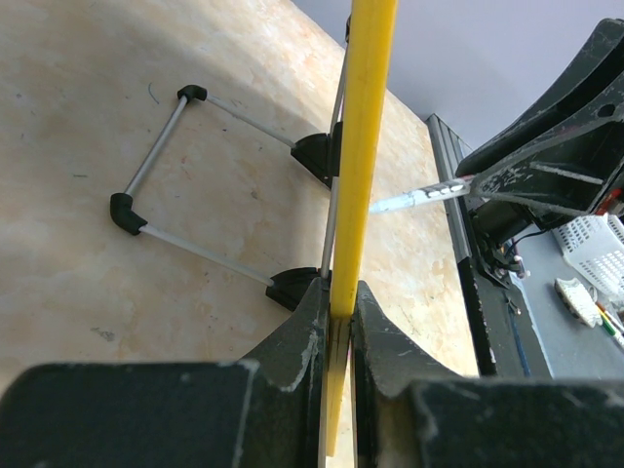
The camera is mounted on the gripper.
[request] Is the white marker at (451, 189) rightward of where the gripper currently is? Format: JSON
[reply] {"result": true}
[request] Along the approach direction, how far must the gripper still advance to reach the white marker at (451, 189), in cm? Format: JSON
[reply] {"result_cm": 9.6}
